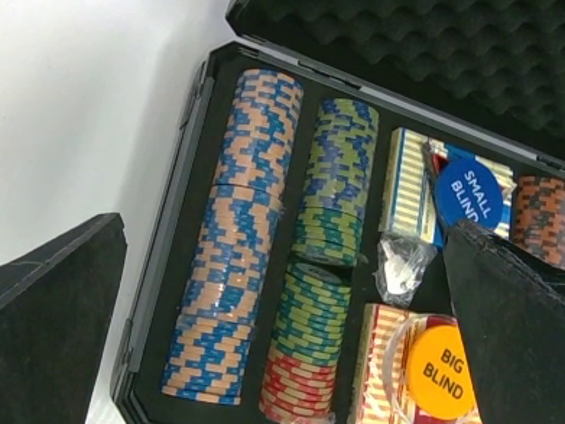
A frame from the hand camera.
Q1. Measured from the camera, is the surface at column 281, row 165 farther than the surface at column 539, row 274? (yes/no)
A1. Yes.

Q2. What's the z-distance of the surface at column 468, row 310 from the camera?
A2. About 0.131 metres.

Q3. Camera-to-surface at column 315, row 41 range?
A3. About 0.324 metres.

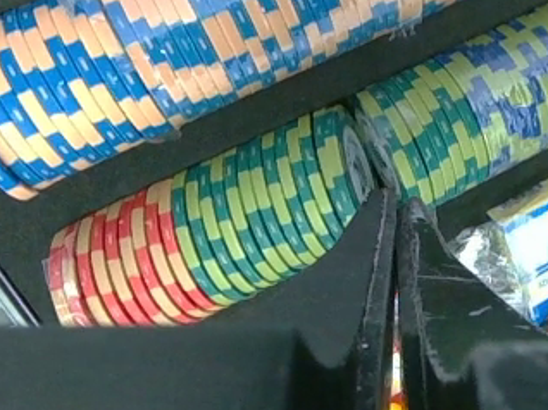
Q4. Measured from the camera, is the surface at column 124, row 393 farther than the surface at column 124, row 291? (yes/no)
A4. No.

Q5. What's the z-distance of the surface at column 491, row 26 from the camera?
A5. About 0.176 metres.

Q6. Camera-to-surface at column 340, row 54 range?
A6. About 0.170 metres.

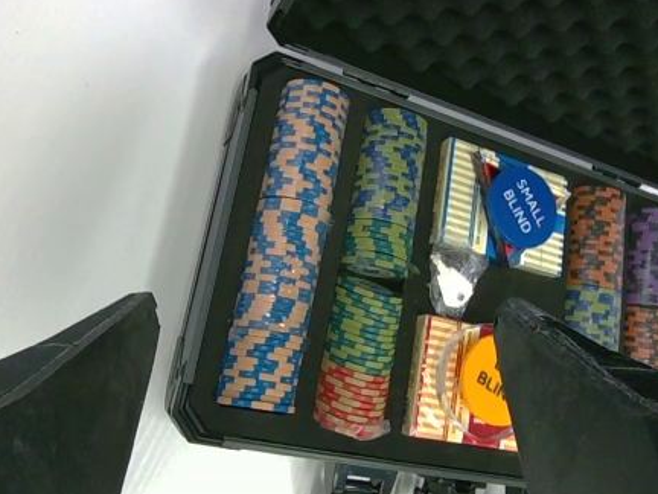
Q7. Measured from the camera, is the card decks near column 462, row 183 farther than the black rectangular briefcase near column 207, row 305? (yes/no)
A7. Yes.

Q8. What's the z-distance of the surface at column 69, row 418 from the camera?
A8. About 0.100 metres.

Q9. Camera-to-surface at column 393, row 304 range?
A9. About 0.316 metres.

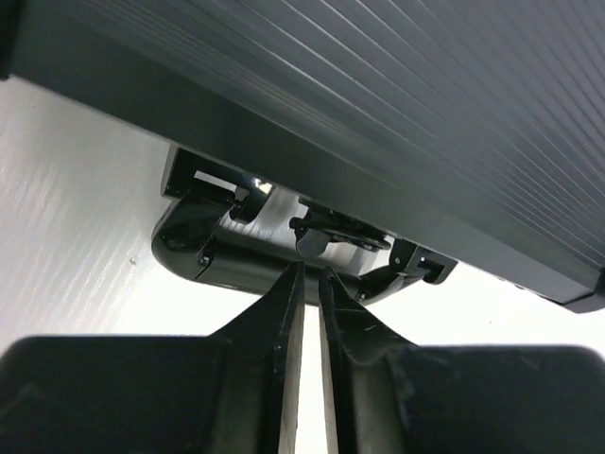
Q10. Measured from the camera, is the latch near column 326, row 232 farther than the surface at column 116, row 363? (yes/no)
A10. Yes.

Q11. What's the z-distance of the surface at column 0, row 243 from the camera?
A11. About 0.140 metres.

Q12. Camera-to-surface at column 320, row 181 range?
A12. About 0.093 metres.

